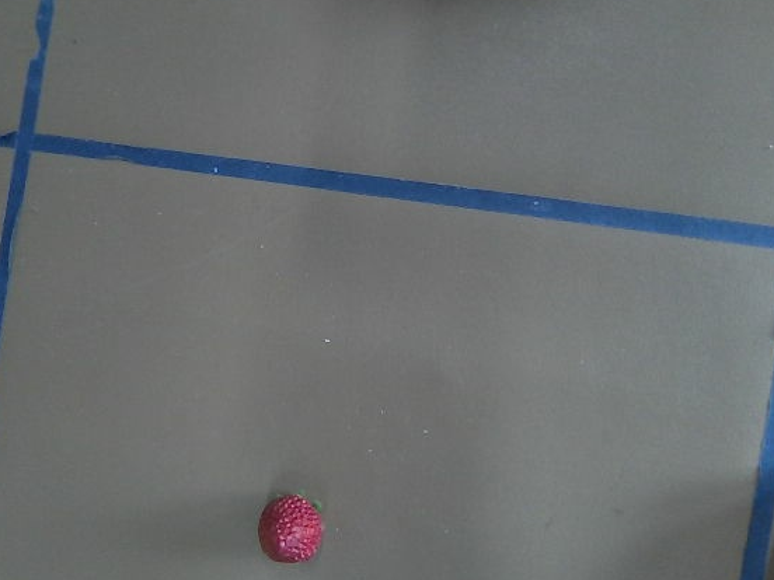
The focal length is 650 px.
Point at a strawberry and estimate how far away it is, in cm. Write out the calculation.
Position in the image: (289, 528)
Edge pixels: (290, 495), (290, 562)
Span in the image = 562 - 495 = 67 px
Real span ~ 3.1 cm
Depth = focal length * real span / span in the image = 650 * 3.1 / 67 = 30.1 cm
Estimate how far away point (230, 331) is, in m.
0.34
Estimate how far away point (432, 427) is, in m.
0.32
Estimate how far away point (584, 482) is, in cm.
30.9
